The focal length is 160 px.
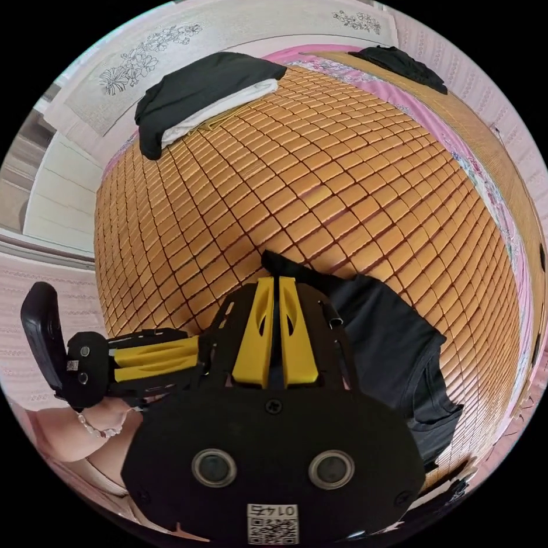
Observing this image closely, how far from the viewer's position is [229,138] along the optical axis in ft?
0.779

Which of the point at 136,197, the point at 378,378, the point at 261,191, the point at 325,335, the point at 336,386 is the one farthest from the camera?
the point at 136,197

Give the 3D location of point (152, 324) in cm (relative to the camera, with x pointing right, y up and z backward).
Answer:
(-19.7, -8.0, -21.6)

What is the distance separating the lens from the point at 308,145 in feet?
0.675

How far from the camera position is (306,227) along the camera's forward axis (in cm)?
19.0

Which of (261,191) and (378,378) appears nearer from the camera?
(378,378)

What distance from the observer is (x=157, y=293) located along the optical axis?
220 mm

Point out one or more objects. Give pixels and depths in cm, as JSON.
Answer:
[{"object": "limp black shirt", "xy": [391, 348], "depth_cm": 15.0}]

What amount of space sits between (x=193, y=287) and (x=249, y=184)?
0.162 m

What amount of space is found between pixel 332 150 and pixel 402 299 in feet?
0.749

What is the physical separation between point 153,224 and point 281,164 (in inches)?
9.42

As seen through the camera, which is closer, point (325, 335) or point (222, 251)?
point (325, 335)

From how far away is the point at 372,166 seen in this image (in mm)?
184

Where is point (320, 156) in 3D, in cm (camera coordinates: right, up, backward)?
(6.7, 17.1, -19.9)

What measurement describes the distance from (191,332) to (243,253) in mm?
128

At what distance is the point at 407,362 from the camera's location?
5.62 inches

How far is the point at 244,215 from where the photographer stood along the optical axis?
0.208 meters

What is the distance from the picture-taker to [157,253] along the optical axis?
22.9 cm
